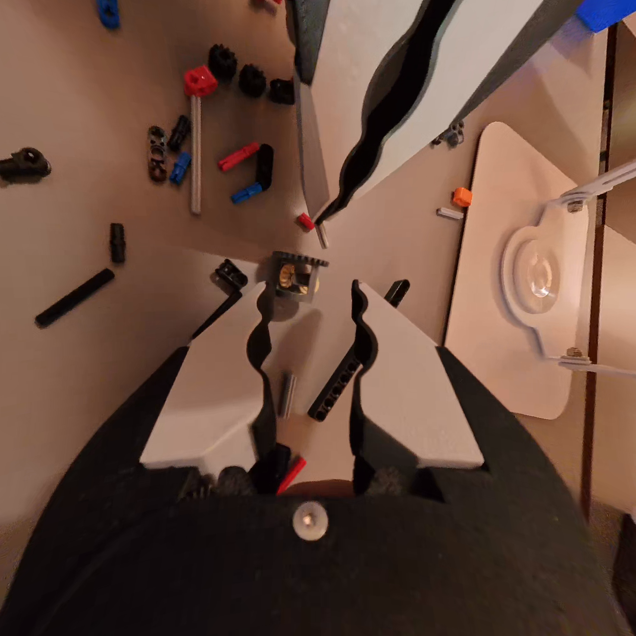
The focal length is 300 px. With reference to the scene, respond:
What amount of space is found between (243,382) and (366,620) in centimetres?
5.3

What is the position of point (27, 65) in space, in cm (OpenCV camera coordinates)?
(-11.4, -9.9, 11.4)

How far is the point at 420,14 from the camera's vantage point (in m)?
0.08

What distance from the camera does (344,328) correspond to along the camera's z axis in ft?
0.59

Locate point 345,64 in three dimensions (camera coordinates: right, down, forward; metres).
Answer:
(0.008, -0.073, 0.086)

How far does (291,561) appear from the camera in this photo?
4.5 cm

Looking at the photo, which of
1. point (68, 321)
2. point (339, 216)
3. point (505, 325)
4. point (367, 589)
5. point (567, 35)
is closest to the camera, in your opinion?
point (367, 589)

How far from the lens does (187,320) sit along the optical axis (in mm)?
141

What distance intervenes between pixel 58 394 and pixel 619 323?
1.621 ft

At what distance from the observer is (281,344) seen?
162mm

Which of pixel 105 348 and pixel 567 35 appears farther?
pixel 567 35

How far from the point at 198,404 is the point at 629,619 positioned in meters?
0.48

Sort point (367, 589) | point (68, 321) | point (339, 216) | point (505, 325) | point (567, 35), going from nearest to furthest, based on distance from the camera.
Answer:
point (367, 589)
point (68, 321)
point (339, 216)
point (505, 325)
point (567, 35)

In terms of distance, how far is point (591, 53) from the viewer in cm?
32.0

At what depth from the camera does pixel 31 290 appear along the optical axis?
0.12m

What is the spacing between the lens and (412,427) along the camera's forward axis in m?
0.07

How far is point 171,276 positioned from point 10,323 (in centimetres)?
5.9

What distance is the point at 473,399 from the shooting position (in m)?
0.08

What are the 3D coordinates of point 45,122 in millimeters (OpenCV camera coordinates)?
(-109, -78, 117)

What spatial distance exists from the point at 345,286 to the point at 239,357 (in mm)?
105

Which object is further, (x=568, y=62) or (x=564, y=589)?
(x=568, y=62)

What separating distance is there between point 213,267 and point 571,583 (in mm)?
149
